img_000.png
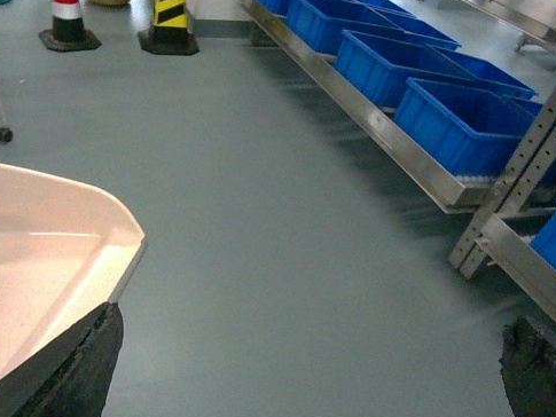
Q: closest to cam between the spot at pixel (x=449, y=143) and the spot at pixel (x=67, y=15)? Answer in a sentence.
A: Depth-wise, of the spot at pixel (x=449, y=143) and the spot at pixel (x=67, y=15), the nearer is the spot at pixel (x=449, y=143).
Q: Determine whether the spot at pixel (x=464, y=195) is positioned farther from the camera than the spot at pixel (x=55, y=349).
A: Yes.
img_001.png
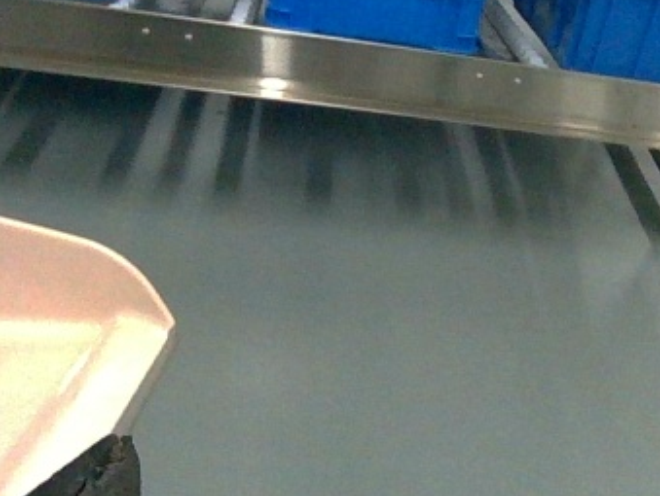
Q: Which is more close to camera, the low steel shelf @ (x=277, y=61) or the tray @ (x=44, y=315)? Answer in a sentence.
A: The low steel shelf @ (x=277, y=61) and the tray @ (x=44, y=315) differ in depth, and the closer of them is the tray.
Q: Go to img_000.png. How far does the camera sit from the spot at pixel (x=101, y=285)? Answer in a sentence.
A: The spot at pixel (x=101, y=285) lies at roughly 0.25 meters from the camera.
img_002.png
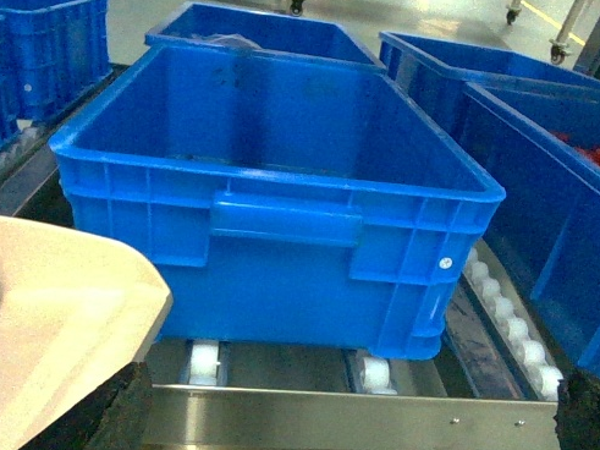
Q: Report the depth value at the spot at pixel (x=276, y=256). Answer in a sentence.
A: In camera coordinates, the spot at pixel (x=276, y=256) has a depth of 0.36 meters.
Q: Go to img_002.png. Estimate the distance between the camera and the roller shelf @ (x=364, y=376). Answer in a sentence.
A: Along the camera's viewing axis, the roller shelf @ (x=364, y=376) is 0.40 meters out.
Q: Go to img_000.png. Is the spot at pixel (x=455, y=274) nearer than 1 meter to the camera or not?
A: No.
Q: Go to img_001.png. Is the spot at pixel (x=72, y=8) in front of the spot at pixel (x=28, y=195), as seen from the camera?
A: Yes.
